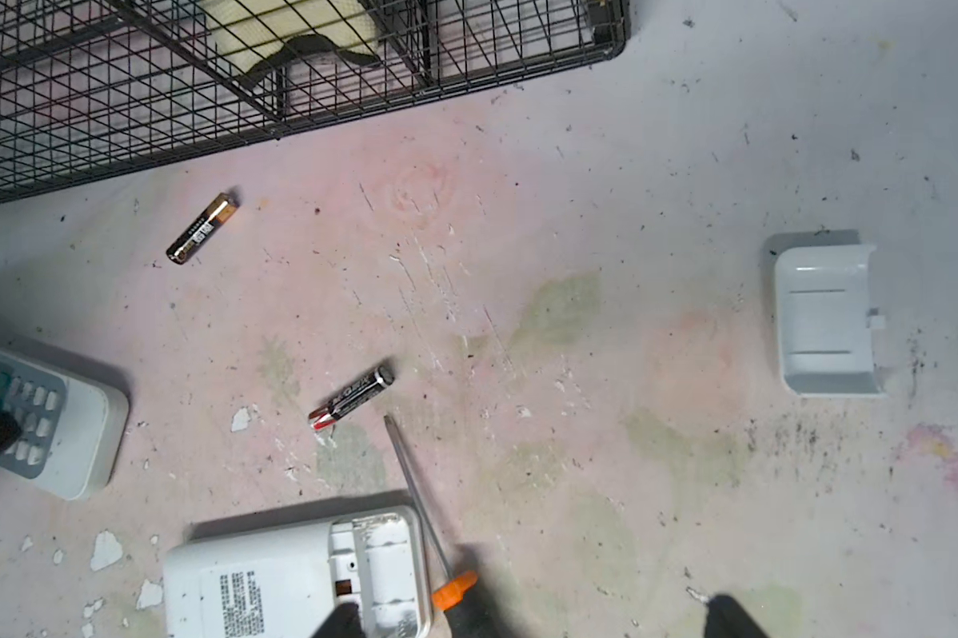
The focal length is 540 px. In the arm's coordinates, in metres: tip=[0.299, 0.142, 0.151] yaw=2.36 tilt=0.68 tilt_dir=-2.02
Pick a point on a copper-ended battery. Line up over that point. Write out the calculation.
Copper-ended battery: pixel (223, 205)
Spot straight below the gripper: (608, 503)
Gap right in the picture ≈ -0.195 m
Gap up in the picture ≈ 0.139 m
Picture right, in the arm's axes = (cos(yaw), sin(yaw)) = (cos(2.36), sin(2.36)) = (-0.710, 0.704)
Picture up, in the arm's axes = (-sin(yaw), cos(yaw)) = (-0.704, -0.710)
Move = gap right × picture right + gap up × picture up = -0.195 × (-0.710, 0.704) + 0.139 × (-0.704, -0.710) = (0.041, -0.236) m
Target = tip + move = (0.299, 0.142) + (0.041, -0.236) = (0.340, -0.094) m
Length of the move = √(0.041² + (-0.236)²) = 0.240 m
Already lined up (within 0.02 m)? 0.240 ≥ 0.02, so no
